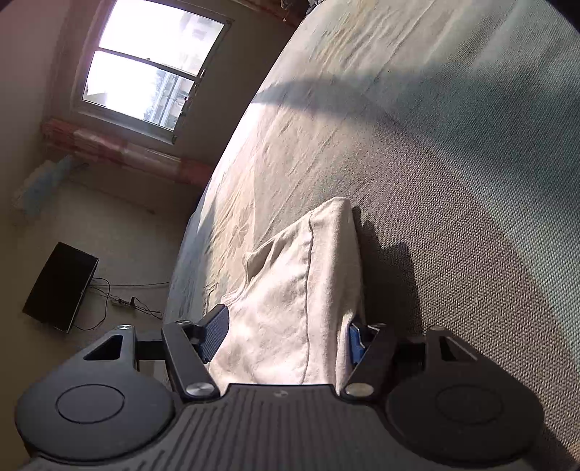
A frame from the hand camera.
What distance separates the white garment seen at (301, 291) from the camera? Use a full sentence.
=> As far as I can tell, the white garment seen at (301, 291) is 0.5 feet from the camera.
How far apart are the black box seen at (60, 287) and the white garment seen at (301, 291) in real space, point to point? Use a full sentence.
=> distance from the black box seen at (60, 287) to the white garment seen at (301, 291) is roughly 7.4 feet
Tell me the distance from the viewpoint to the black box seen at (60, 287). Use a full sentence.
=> Relative to the camera, the black box seen at (60, 287) sits at a depth of 5.1 feet.
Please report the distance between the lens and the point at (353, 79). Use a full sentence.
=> The camera is separated from the point at (353, 79) by 0.8 feet.
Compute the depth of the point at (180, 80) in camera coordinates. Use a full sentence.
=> The point at (180, 80) is at a depth of 7.4 feet.
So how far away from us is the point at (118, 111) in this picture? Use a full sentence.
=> Seen from the camera, the point at (118, 111) lies at a depth of 7.6 feet.
